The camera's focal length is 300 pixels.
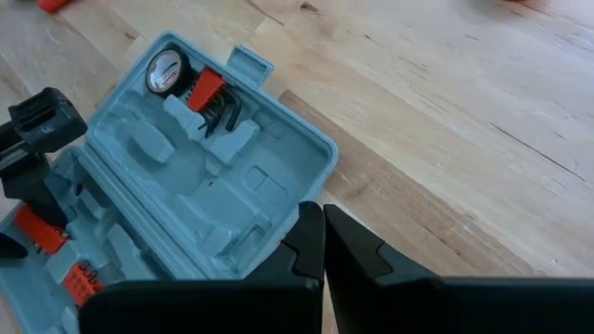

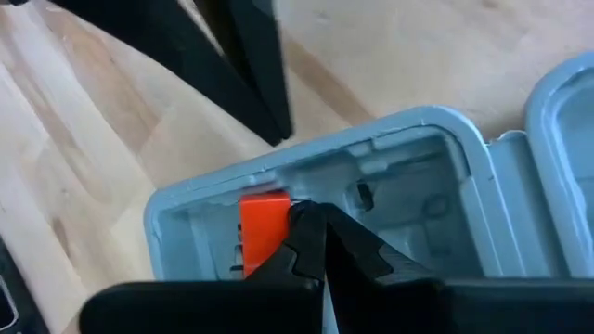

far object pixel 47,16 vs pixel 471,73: pixel 47,16
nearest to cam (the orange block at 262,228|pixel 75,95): orange block at 262,228
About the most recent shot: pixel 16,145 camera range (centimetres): 19
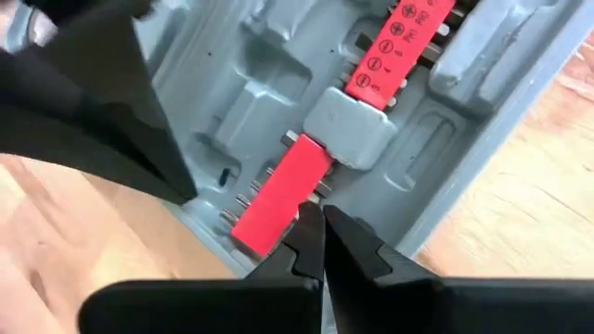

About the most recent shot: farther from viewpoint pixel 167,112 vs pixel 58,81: pixel 167,112
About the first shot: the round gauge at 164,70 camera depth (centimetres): 27
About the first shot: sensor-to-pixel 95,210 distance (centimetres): 26
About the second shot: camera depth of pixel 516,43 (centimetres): 9
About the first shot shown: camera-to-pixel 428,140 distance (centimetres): 21
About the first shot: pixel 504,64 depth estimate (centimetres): 21
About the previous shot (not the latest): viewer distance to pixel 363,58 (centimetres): 10
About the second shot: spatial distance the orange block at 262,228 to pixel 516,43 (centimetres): 10
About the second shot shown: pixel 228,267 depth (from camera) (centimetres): 13
